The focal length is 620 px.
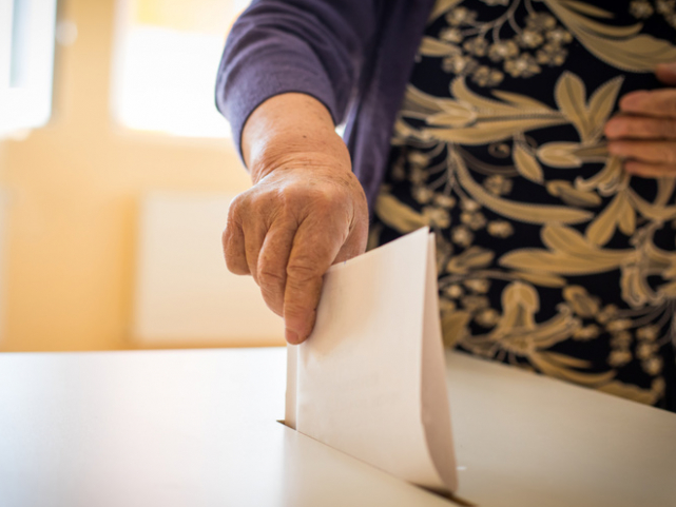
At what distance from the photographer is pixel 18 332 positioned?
2.84 meters

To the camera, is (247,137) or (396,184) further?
(396,184)

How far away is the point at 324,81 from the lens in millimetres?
617

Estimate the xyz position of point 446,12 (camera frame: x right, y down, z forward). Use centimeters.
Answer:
(13, -28, 74)

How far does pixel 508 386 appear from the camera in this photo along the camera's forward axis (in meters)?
0.59

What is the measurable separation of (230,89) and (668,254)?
1.79 ft

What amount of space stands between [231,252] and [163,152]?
2.73 m

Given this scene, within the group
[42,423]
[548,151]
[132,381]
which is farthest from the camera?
[548,151]

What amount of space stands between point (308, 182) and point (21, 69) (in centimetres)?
293

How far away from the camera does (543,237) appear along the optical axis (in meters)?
0.73

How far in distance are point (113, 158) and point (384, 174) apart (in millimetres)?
2497

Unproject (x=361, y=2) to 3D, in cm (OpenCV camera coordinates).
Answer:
(3, -29, 72)

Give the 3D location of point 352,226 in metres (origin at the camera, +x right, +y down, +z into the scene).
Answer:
(0.01, -0.02, 0.45)

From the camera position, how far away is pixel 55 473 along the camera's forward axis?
327mm

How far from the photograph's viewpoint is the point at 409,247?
322 mm

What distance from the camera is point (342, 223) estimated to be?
1.35 ft

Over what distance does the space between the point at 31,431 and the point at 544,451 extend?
0.34 metres

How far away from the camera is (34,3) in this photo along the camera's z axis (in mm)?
2804

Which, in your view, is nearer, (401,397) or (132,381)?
(401,397)

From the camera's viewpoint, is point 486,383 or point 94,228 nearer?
point 486,383

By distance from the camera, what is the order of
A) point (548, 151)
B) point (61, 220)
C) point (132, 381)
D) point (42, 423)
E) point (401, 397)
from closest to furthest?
point (401, 397), point (42, 423), point (132, 381), point (548, 151), point (61, 220)

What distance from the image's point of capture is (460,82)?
73 cm

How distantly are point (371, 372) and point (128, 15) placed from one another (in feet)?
9.90
